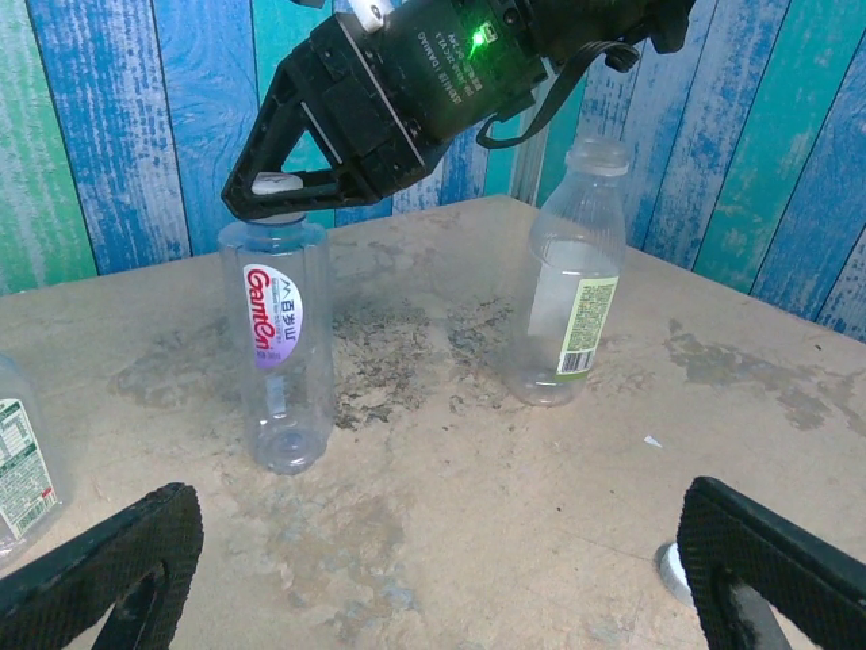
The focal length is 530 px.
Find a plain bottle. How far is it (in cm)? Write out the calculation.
Pixel: (575, 251)
Endpoints: (536, 404), (604, 139)
Size in the image = √((604 - 536)² + (404 - 139)²) = 274 px
Actual size ≈ 20.0 cm
Distance from the camera = focal length × actual size / size in the image = 530 × 20.0 / 274 = 38.7 cm
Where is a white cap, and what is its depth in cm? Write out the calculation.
Pixel: (602, 156)
Endpoints: (569, 152), (628, 159)
Size in the image = √((628 - 569)² + (159 - 152)²) = 59 px
Actual size ≈ 3.8 cm
Distance from the camera = focal length × actual size / size in the image = 530 × 3.8 / 59 = 34.1 cm
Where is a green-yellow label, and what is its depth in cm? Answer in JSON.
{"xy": [593, 298], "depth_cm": 36.6}
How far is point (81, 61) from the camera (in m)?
0.462
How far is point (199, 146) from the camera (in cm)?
55.6
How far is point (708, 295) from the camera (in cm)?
63.0
